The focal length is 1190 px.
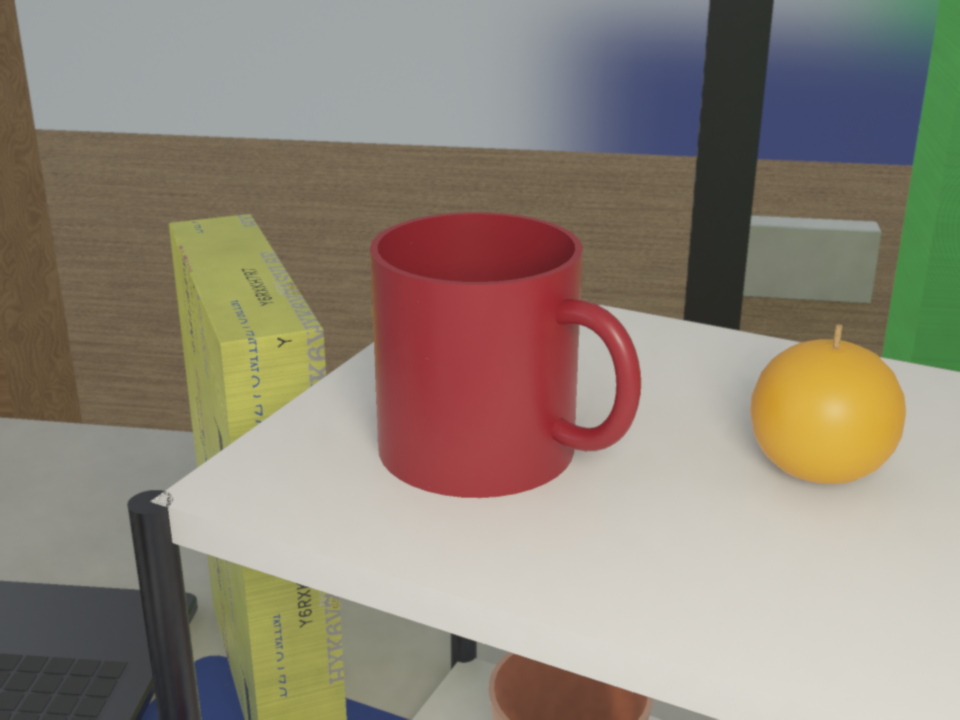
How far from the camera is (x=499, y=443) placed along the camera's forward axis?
48.0 cm

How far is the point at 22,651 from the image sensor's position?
84.2cm

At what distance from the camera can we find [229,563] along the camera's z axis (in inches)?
28.88

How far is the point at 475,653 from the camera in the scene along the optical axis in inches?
32.54

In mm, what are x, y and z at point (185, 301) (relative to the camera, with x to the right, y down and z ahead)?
(-185, -37, 748)

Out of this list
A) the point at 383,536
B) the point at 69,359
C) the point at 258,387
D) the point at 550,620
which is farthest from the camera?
the point at 69,359

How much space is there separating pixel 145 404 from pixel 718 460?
2578 millimetres

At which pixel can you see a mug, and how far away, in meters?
[487,353], 0.462 meters

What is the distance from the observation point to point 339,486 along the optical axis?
499mm

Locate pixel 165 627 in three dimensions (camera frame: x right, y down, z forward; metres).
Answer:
(-0.133, 0.113, 0.504)

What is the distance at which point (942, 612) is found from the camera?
423mm

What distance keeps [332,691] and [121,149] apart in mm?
4648

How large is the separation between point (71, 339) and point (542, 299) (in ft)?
9.952

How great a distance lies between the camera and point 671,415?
1.824 feet

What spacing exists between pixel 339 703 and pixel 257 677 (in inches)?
2.31

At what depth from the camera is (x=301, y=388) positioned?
63.1 cm

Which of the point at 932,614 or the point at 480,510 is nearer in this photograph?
the point at 932,614
